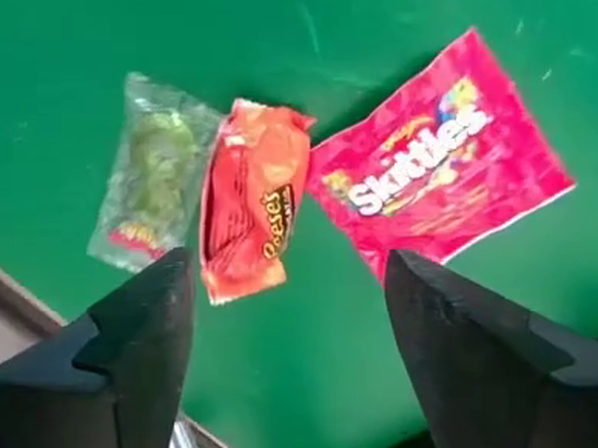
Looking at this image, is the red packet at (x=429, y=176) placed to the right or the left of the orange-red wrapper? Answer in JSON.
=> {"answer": "right"}
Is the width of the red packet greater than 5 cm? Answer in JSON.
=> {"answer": true}
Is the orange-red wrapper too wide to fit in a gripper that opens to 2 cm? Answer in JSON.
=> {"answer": true}
